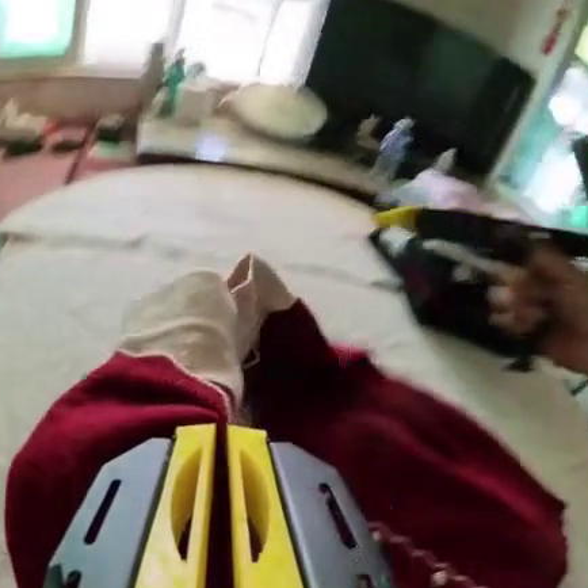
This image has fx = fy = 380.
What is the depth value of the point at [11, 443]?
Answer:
0.299 metres
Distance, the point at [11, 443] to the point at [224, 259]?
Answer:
0.524 metres
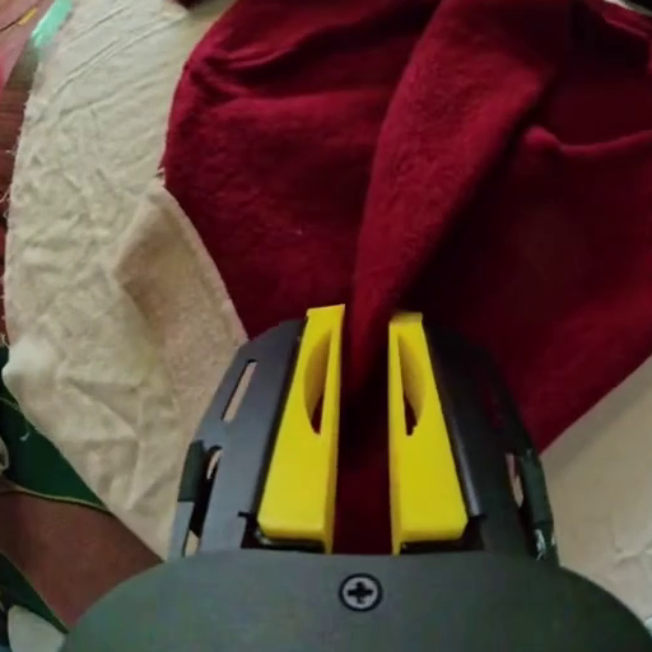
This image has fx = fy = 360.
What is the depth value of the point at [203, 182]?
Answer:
0.226 metres
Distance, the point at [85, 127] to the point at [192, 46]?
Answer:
0.127 metres
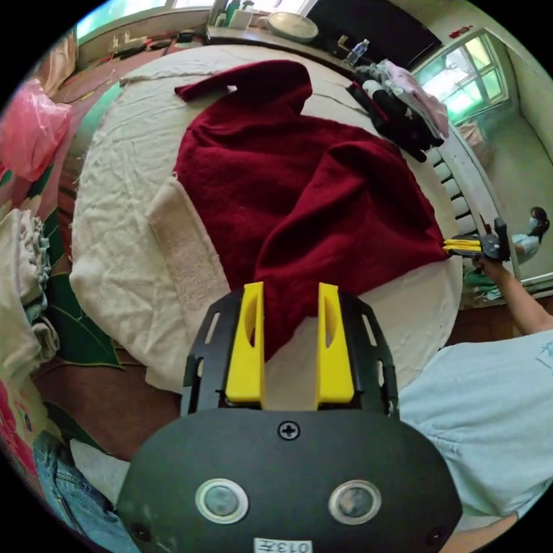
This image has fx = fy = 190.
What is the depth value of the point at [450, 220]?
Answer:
0.608 metres
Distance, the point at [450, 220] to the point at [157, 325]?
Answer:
1.087 metres
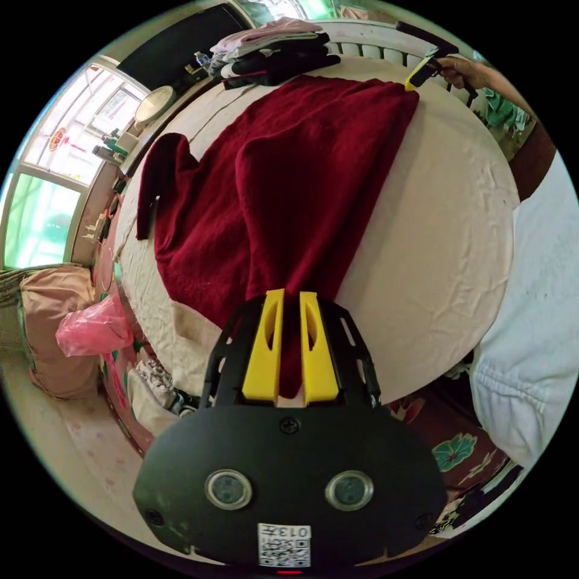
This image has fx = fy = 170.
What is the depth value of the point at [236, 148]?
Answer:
0.282 metres
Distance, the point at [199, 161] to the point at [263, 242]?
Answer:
0.321 metres
